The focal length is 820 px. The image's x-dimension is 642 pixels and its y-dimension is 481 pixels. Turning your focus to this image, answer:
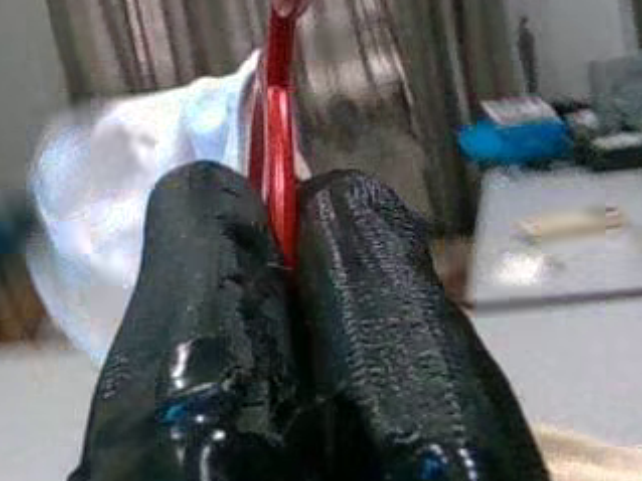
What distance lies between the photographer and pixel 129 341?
2.58 inches

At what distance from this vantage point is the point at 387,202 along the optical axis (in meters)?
0.084

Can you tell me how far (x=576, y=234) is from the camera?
3.495ft

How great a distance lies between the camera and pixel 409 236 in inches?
3.12

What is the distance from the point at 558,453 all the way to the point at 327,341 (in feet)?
1.389

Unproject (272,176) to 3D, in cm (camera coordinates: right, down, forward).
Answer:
(-0.6, -0.7, 9.1)

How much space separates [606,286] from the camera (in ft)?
2.913

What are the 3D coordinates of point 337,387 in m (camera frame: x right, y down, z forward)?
(0.001, 0.011, 0.065)

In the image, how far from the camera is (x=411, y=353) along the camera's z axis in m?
0.065

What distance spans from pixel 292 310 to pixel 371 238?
0.011 meters

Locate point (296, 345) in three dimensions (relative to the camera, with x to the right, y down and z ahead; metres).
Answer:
(-0.002, 0.008, 0.068)

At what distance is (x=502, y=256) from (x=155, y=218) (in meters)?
0.985

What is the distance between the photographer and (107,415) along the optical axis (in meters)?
0.062

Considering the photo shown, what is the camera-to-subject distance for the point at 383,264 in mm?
73

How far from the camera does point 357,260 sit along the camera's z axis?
74 mm
